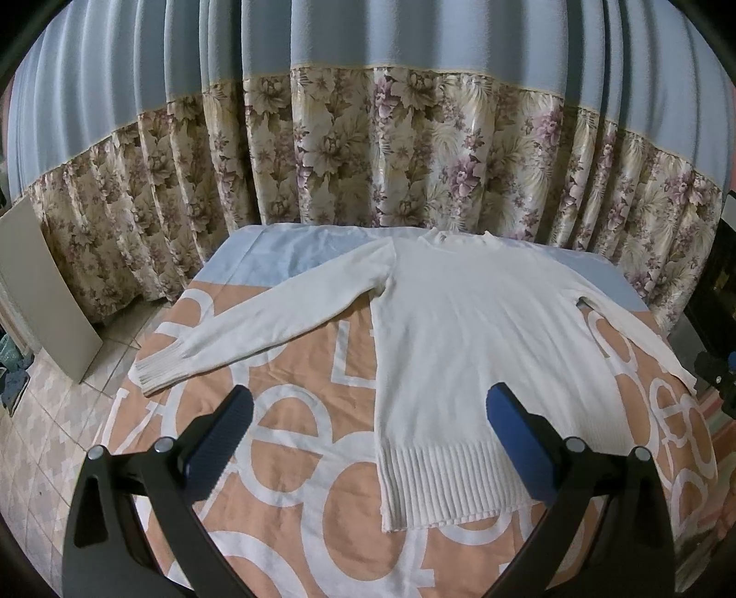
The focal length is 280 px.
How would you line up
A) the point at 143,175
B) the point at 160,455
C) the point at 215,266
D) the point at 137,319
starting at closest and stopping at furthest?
the point at 160,455 < the point at 215,266 < the point at 143,175 < the point at 137,319

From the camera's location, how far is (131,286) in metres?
1.202

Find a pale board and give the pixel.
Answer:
(42, 285)

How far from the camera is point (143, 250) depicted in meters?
1.017

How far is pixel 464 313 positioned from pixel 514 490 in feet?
0.918

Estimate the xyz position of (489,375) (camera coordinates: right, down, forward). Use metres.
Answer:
(0.160, 0.098, 0.341)

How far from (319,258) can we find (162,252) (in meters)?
0.966

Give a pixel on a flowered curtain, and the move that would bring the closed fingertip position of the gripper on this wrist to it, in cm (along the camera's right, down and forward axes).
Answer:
(368, 152), offset (0.2, -47.6, 62.6)

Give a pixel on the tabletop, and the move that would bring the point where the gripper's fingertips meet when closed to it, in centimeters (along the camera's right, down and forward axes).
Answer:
(304, 377), offset (-8.0, 6.2, 21.2)

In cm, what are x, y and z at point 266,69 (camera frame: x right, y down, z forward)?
(-28.1, -63.9, 54.4)

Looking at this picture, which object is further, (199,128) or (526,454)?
(199,128)

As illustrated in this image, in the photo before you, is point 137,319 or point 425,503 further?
point 137,319

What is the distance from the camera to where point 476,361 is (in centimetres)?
35.9

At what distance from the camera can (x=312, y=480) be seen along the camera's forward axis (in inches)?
9.53

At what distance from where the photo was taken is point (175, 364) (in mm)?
337

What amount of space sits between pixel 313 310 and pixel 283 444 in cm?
21.6

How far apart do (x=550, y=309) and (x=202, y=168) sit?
3.475 feet

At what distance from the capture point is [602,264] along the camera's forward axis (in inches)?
22.40

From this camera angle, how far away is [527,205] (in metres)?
0.691

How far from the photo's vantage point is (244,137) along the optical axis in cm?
68.7
